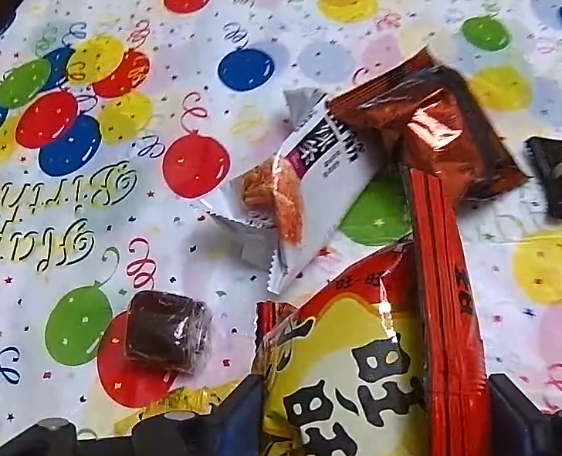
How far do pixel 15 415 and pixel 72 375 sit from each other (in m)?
0.036

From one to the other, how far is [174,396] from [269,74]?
0.220 meters

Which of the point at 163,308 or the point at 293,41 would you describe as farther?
the point at 293,41

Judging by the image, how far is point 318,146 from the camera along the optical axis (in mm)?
279

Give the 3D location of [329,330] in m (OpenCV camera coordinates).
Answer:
(0.011, 0.024, 0.134)

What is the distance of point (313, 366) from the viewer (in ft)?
0.426

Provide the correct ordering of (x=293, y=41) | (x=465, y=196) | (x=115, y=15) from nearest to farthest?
(x=465, y=196), (x=293, y=41), (x=115, y=15)

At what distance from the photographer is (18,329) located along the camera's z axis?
27.4 centimetres

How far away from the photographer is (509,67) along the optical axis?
37.4 cm

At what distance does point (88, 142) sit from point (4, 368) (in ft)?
0.495

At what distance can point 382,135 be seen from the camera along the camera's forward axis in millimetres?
287

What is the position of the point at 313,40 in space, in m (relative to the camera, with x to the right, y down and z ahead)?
(0.020, -0.134, 0.398)

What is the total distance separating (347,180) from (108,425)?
0.169m

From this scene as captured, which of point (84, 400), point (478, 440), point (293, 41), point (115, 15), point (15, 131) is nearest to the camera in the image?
point (478, 440)

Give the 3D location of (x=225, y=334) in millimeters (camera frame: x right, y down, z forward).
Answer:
(-27, 50, 269)

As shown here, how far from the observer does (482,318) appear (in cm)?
26.4

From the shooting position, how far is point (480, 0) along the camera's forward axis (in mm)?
426

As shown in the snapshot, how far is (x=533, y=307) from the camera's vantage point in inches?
10.46

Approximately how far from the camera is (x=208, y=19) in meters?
0.417

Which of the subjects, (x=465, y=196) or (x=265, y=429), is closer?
(x=265, y=429)

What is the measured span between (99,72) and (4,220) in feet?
0.437

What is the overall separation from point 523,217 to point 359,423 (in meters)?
0.219

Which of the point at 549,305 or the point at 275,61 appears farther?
the point at 275,61
